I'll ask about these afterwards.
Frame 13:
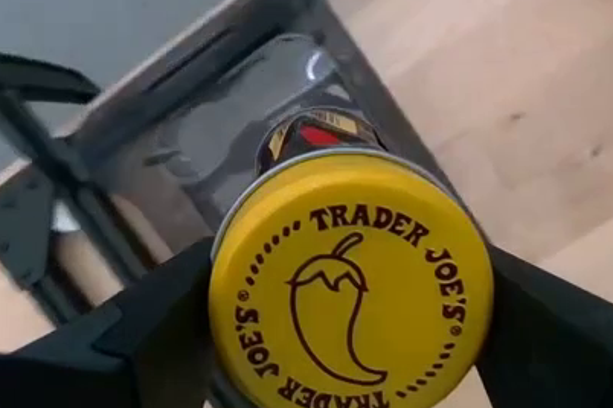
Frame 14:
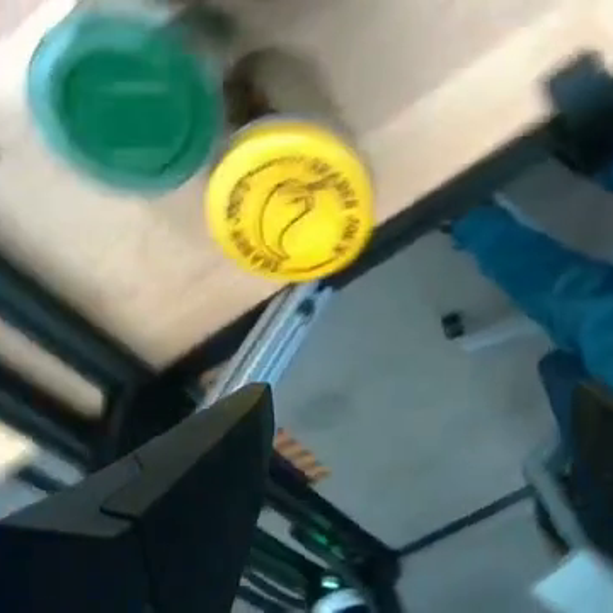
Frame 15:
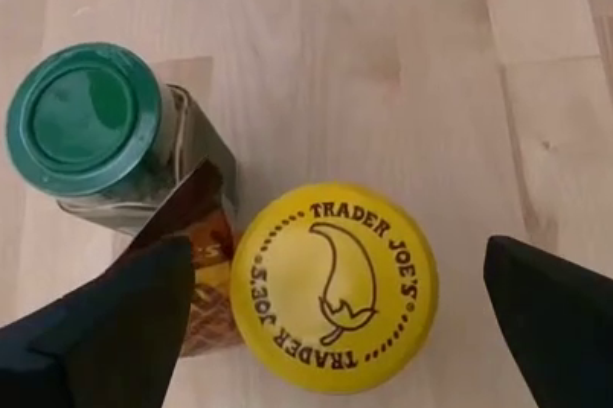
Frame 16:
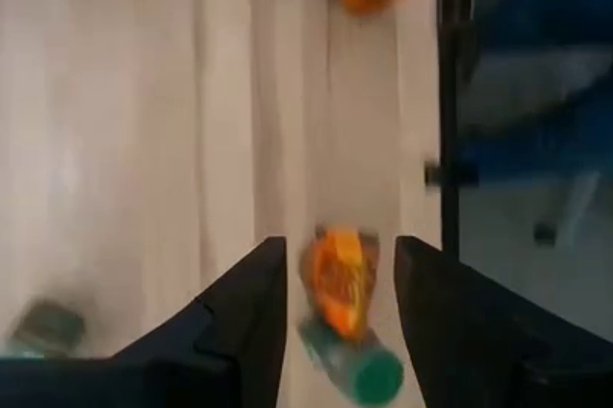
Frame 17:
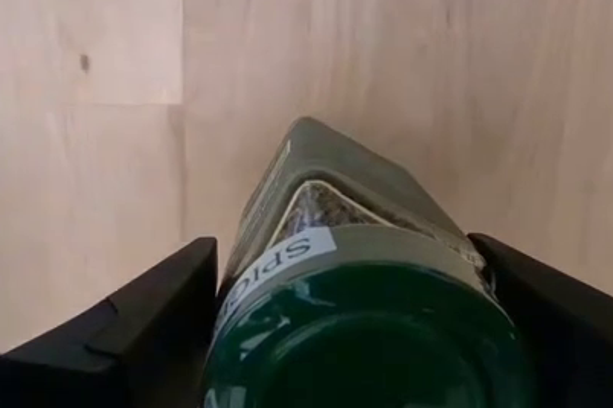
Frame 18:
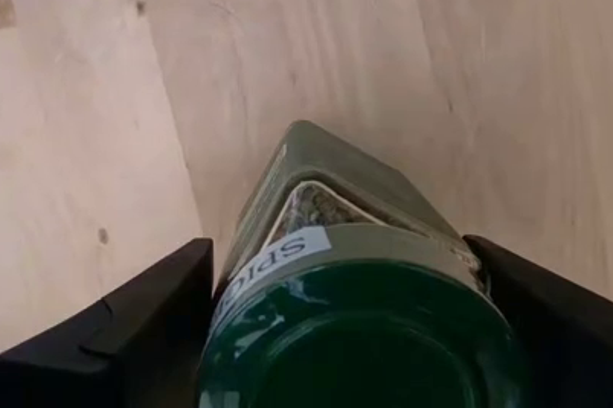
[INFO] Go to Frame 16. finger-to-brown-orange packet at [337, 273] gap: 0.28 metres
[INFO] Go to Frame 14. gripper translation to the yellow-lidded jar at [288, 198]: Left: 0.03 metres; up: 0.03 metres; forward: 0.06 metres
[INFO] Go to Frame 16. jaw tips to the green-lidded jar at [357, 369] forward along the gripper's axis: 0.18 metres
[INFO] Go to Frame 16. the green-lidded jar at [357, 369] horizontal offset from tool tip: Right: 0.03 metres
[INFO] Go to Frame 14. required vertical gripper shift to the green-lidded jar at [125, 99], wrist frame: Up: 0.06 metres
